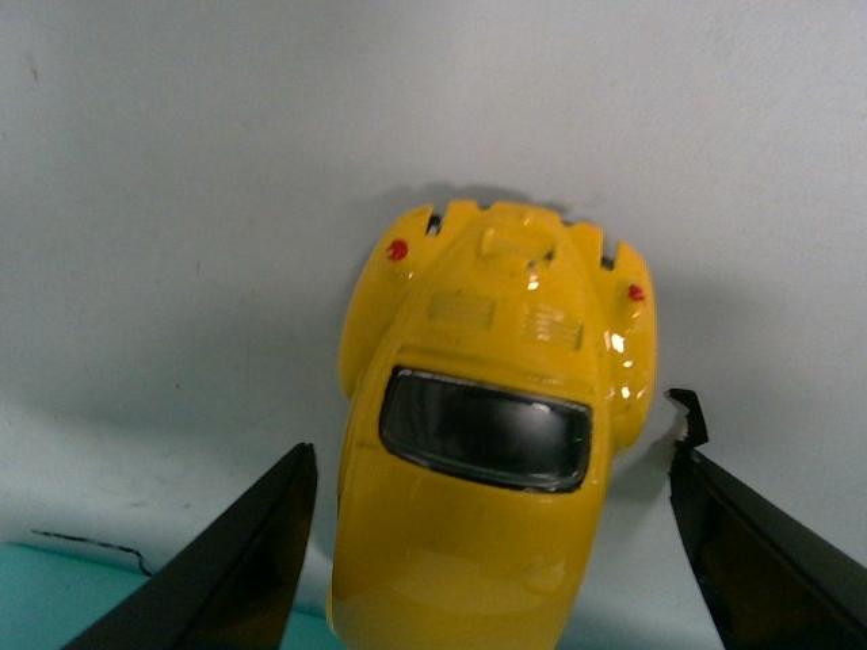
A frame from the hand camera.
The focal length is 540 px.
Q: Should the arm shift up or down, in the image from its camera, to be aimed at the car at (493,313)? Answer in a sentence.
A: Pointing the TCP at the car at (493,313) means moving it in the image up.
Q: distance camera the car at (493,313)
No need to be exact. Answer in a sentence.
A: The car at (493,313) is at a depth of 72 mm.
